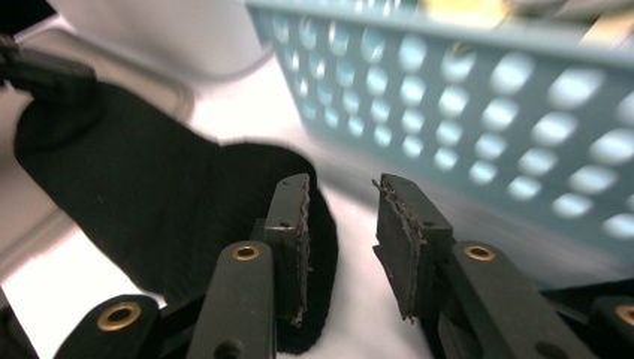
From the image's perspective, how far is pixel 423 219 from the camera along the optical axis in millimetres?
77

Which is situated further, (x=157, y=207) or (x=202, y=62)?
(x=202, y=62)

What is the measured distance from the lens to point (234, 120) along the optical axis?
215 mm

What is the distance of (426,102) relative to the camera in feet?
0.383

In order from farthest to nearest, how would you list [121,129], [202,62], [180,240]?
[202,62], [121,129], [180,240]

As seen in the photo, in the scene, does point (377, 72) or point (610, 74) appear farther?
point (377, 72)

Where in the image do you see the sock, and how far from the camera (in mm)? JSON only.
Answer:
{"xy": [150, 195], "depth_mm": 181}

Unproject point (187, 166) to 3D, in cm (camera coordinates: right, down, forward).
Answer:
(-7.4, -0.7, 18.8)

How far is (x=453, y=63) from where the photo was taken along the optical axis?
0.098 m

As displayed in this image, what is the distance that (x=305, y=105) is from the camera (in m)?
0.172

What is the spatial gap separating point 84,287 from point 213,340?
0.152 m

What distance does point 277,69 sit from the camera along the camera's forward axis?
24.2 cm

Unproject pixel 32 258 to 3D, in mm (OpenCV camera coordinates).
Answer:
(-158, 44, 179)

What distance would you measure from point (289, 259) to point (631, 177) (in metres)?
0.097

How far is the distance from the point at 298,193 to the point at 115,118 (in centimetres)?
18.9

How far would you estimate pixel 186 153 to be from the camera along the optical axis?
7.65 inches

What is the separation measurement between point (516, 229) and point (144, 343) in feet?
0.445

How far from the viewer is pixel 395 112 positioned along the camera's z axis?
131 mm
